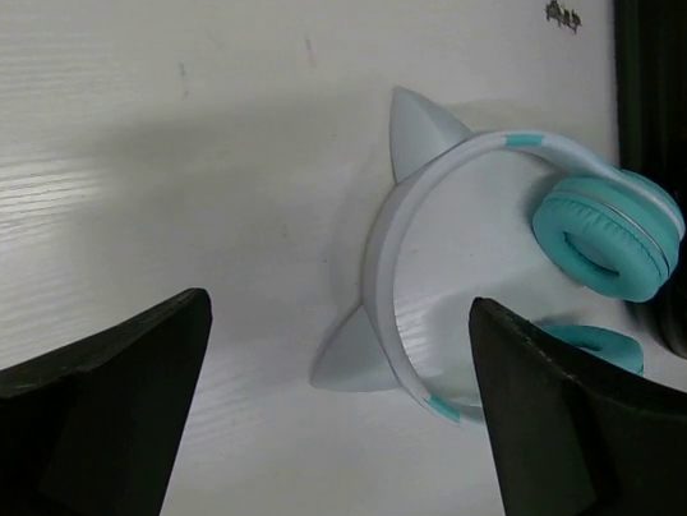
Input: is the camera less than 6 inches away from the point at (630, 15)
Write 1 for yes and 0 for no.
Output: 0
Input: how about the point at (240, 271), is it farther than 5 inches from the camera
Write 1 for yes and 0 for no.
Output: 1
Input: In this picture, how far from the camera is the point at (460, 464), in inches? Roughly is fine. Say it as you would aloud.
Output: Thirteen inches.
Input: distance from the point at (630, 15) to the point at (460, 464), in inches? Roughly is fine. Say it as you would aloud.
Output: Twelve inches.
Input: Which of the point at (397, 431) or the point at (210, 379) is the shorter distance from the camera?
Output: The point at (210, 379).
